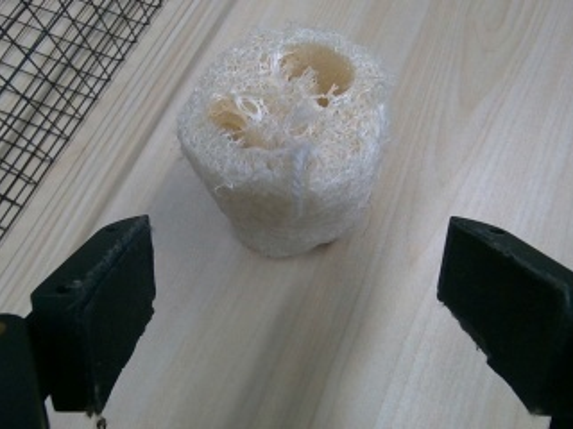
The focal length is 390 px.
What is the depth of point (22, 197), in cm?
19.1
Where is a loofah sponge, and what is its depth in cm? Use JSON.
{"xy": [287, 142], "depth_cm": 10.3}
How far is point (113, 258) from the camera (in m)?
0.077
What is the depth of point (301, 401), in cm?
15.8
